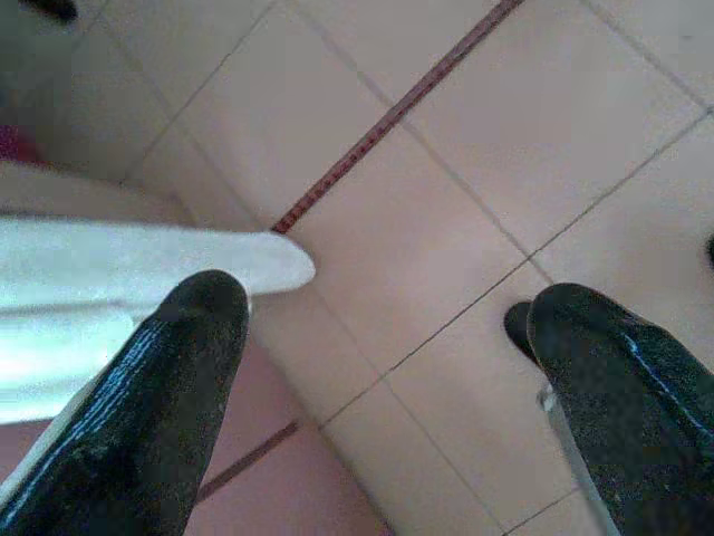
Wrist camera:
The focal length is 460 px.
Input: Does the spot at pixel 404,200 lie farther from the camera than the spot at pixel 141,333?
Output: Yes.
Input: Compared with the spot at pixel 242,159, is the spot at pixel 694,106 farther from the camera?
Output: No.
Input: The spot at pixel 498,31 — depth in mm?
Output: 677
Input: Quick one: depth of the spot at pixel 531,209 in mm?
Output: 680
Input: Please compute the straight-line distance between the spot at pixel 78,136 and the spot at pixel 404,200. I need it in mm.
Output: 779
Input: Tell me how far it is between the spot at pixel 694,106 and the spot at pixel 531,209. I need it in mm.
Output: 243
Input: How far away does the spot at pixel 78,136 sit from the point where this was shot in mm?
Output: 1017
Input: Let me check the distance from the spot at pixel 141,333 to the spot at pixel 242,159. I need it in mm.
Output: 856
